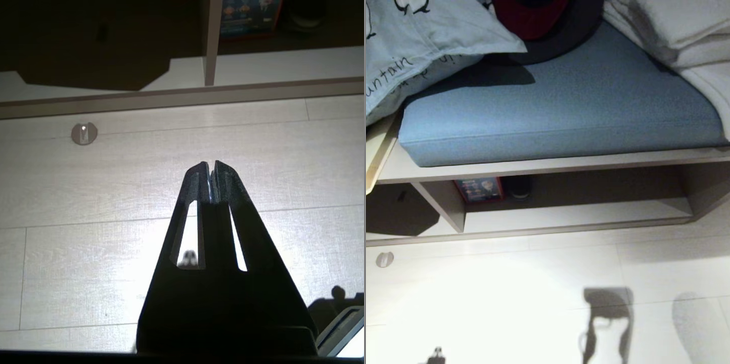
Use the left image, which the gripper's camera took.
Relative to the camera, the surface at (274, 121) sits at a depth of twenty-nine inches.
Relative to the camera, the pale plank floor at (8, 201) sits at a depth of twenty-eight inches.
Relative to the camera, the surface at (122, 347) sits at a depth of twenty-four inches.
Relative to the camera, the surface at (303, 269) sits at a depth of twenty-five inches.
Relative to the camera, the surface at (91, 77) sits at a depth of twenty-seven inches.
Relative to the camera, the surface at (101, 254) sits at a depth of twenty-six inches.
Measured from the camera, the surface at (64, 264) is twenty-six inches away.
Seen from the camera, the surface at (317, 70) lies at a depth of twenty-seven inches.
